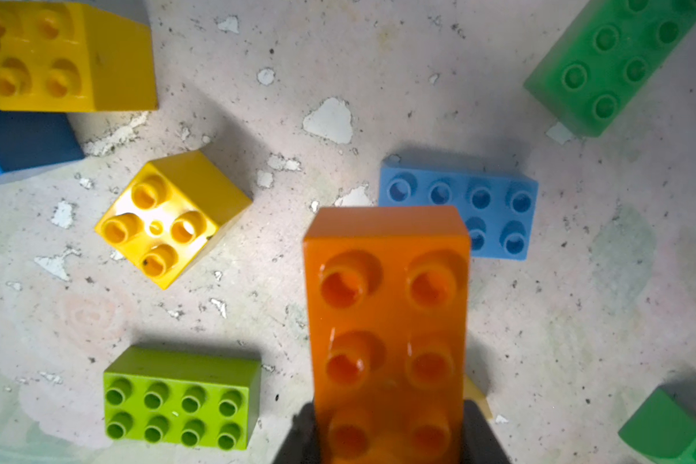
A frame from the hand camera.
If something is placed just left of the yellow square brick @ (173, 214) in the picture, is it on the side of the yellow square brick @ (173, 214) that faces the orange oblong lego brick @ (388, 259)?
no
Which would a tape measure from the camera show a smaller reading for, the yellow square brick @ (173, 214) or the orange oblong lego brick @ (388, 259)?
the orange oblong lego brick
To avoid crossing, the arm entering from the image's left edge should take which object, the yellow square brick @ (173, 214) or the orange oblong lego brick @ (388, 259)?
the yellow square brick
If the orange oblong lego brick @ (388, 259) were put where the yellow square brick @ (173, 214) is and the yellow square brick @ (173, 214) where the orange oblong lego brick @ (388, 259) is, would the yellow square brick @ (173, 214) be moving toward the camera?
yes
